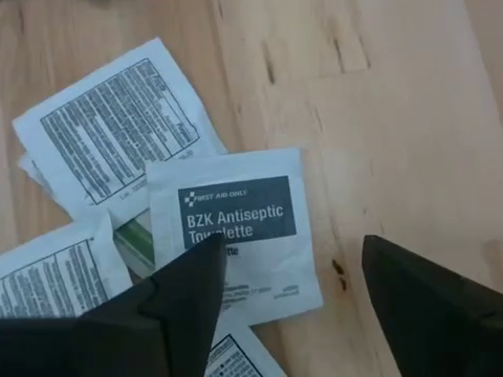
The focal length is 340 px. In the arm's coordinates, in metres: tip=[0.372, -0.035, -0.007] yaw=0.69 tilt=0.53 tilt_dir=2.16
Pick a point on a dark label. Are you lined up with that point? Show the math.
Dark label: at (242, 209)
Going straight down, the gripper lands at: (292, 247)
Gap right in the image ~ -0.017 m
Gap up in the image ~ 0.013 m
Image right, in the arm's axes = (cos(yaw), sin(yaw)) = (cos(0.69), sin(0.69)) = (0.771, 0.637)
Image up, in the arm's axes = (-sin(yaw), cos(yaw)) = (-0.637, 0.771)
Move = gap right * image right + gap up * image up = -0.017 * (0.771, 0.637) + 0.013 * (-0.637, 0.771) = (-0.021, -0.001) m
New position = tip + move = (0.372, -0.035) + (-0.021, -0.001) = (0.351, -0.036) m
Distance to move = sqrt((-0.021)**2 + (-0.001)**2) = 0.021 m
Lined up (within 0.02 m)? 0.021 >= 0.02, so no
